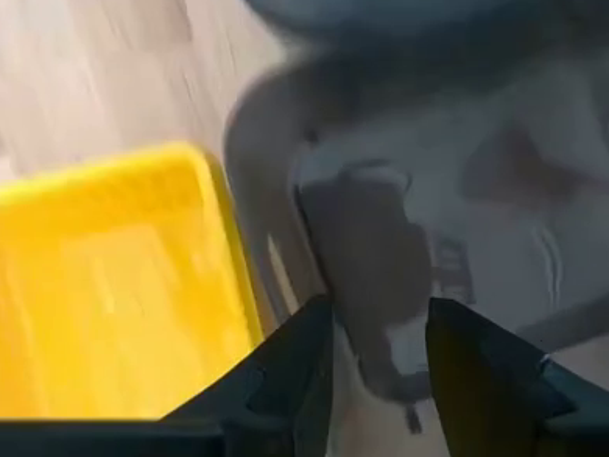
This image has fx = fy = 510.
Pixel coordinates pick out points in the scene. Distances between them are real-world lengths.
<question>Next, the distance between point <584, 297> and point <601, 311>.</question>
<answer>The estimated distance from point <601, 311> to point <584, 297> is 1.0 cm.</answer>
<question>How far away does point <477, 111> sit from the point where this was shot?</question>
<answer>The distance from the camera to point <477, 111> is 20.7 cm.</answer>
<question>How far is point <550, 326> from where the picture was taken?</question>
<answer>Point <550, 326> has a depth from the camera of 20.9 cm.</answer>
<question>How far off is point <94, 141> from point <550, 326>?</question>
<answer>The Euclidean distance from point <550, 326> to point <94, 141> measures 21.0 cm.</answer>
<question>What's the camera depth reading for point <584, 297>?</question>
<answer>The z-distance from the camera to point <584, 297> is 20.7 cm.</answer>
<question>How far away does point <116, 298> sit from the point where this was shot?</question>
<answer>As far as I can tell, point <116, 298> is 21.7 cm from the camera.</answer>
